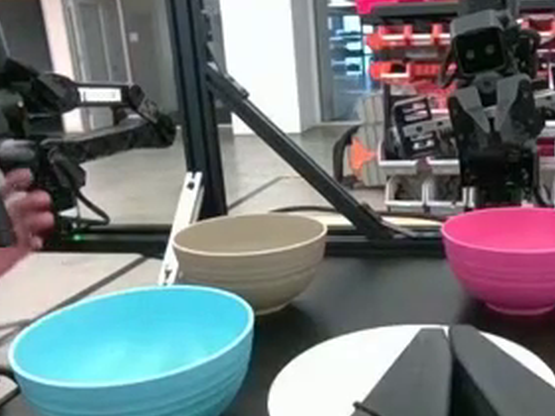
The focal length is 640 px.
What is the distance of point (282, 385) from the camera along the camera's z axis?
349 mm

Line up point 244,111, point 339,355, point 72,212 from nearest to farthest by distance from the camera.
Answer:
point 339,355, point 244,111, point 72,212

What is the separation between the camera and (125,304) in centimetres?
50.5

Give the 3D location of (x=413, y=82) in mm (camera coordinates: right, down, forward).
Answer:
(572, -524, 2629)

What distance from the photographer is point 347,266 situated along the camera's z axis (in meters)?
0.767

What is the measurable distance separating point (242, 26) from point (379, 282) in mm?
5129

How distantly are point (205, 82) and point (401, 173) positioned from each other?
1993 mm

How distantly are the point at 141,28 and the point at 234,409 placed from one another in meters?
5.231

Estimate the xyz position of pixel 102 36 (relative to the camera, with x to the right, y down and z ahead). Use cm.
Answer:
(-136.6, -136.6, 546.6)

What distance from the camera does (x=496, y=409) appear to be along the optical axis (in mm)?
69

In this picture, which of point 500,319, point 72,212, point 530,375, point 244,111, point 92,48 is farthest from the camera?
point 92,48

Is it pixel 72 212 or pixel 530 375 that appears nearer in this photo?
pixel 530 375

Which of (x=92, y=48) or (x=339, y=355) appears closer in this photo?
(x=339, y=355)

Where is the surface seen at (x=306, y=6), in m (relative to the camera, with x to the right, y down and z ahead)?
(0.265, -1.677, 5.440)

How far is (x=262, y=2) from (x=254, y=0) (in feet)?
0.237

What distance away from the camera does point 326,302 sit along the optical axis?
2.171ft

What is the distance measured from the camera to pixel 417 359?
0.086m

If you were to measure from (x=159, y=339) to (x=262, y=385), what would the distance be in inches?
3.42

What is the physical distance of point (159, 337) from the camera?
1.652 feet

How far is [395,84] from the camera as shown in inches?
104.92

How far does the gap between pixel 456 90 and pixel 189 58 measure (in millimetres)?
355

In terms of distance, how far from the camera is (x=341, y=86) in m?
5.456
